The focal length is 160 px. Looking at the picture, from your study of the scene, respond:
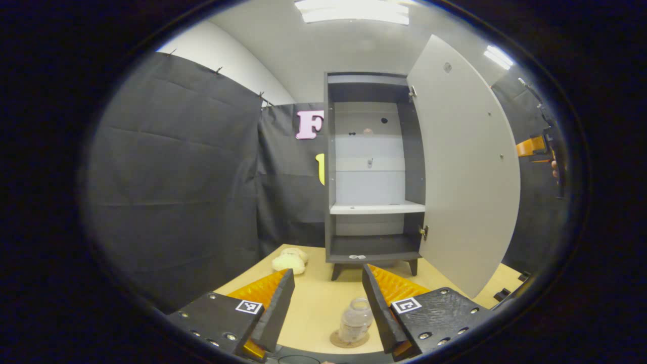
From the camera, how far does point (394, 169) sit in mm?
789

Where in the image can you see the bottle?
[356, 320]

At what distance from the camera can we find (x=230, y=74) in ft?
3.900

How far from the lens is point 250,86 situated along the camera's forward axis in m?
1.598

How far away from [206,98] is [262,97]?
0.743 metres

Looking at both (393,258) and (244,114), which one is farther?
(244,114)

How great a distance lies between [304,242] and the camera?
3.869 ft

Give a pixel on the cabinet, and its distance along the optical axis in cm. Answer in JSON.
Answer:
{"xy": [374, 172], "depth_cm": 80.7}

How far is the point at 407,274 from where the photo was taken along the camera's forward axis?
0.555 metres

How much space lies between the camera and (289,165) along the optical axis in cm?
125.9

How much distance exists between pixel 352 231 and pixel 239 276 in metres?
0.628

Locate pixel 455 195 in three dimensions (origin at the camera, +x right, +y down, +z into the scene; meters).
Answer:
(0.356, 0.036, 0.326)

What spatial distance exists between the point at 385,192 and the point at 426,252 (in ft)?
1.396

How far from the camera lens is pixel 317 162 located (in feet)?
4.198

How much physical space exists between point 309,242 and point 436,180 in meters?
1.026

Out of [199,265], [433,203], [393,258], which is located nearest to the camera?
[433,203]

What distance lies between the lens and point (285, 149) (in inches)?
51.42

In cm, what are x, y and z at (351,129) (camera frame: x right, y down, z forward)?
(15.7, -34.4, 83.2)

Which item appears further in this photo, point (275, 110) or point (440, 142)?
point (275, 110)
